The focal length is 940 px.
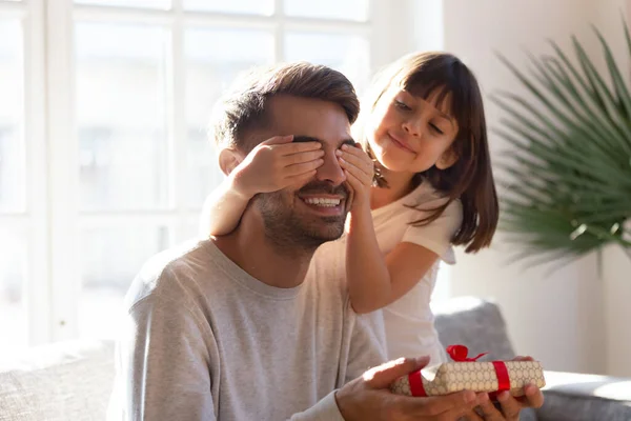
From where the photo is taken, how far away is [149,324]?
1.54m

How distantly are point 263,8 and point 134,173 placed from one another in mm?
704

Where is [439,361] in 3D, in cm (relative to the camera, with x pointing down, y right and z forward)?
(35, 29, 222)

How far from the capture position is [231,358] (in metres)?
1.64

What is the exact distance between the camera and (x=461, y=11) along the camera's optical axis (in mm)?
3270

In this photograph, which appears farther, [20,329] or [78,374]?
[20,329]

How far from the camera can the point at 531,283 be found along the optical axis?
349cm

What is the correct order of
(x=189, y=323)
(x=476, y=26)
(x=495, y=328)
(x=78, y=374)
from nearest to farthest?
(x=189, y=323), (x=78, y=374), (x=495, y=328), (x=476, y=26)

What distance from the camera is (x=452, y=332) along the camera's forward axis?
103 inches

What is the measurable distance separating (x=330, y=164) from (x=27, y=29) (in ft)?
4.69

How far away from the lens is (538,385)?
4.99ft

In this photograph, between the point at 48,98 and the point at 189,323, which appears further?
the point at 48,98

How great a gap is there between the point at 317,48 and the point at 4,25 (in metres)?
1.03

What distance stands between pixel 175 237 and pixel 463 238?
1.08m

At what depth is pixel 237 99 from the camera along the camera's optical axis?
174cm

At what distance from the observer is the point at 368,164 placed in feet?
5.74

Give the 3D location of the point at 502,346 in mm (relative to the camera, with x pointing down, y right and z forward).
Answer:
(392, 537, 2713)

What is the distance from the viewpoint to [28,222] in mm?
2730

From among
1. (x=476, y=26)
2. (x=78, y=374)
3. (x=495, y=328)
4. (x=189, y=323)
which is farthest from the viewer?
(x=476, y=26)

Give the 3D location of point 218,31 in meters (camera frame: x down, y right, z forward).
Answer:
(-0.58, -0.31, 3.05)

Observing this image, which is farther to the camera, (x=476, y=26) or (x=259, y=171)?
(x=476, y=26)

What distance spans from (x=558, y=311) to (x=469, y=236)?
1.47 m

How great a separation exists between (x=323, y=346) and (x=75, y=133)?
131cm
